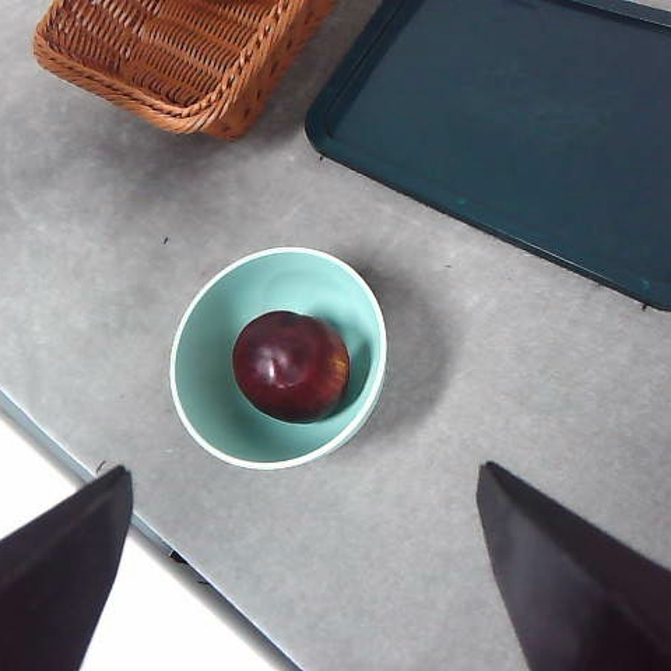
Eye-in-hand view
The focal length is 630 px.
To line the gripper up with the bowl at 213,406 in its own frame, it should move 2.0 inches to the left and 3.6 inches down.
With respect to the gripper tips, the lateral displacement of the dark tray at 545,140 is 5.5 inches to the right.
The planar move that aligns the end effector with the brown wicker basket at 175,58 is 3.9 inches to the left and 3.7 inches up.
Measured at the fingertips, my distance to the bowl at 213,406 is 9.1 inches.
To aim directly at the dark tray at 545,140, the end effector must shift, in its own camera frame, up.
